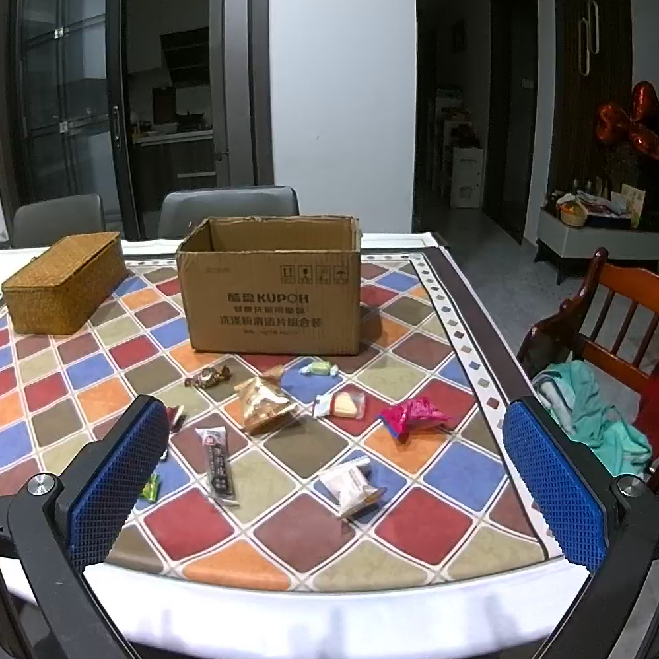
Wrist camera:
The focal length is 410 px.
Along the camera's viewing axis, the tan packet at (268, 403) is 40.7 cm out.
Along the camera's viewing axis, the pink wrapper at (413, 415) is 38.8 cm out.
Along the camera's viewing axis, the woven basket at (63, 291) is 54.1 cm out.
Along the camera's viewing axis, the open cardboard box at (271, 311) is 49.9 cm out.
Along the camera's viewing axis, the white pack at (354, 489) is 30.8 cm out.
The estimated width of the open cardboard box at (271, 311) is 22.5 cm.
